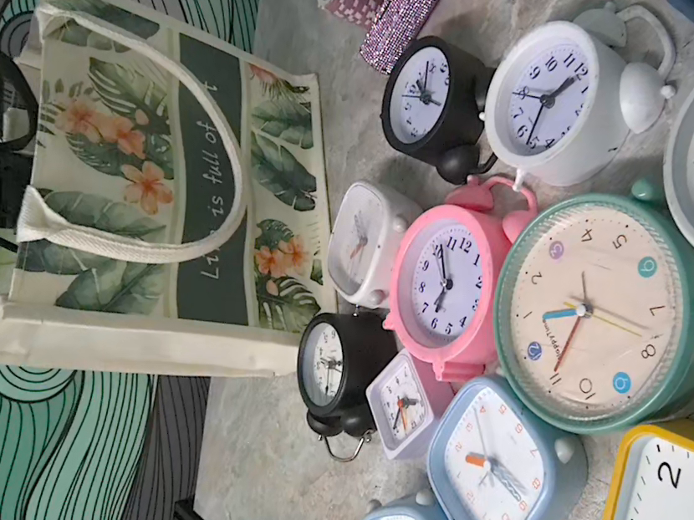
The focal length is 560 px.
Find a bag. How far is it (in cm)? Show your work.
Pixel: (165, 272)
Endpoints: (151, 372), (196, 30)
Apparent span = sqrt((196 - 151)^2 + (372 - 30)^2) = 345 px
Physical span ≈ 31.0 cm
Distance = focal length * physical span / apparent span = 560 * 31.0 / 345 = 50.3 cm
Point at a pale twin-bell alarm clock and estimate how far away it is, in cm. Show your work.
Pixel: (567, 102)
Endpoints: (529, 31), (623, 142)
Apparent span = sqrt((623 - 529)^2 + (142 - 31)^2) = 145 px
Physical span ≈ 8.8 cm
Distance = focal length * physical span / apparent span = 560 * 8.8 / 145 = 34.0 cm
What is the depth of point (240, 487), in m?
0.651
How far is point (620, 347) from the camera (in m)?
0.303
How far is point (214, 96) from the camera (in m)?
0.545
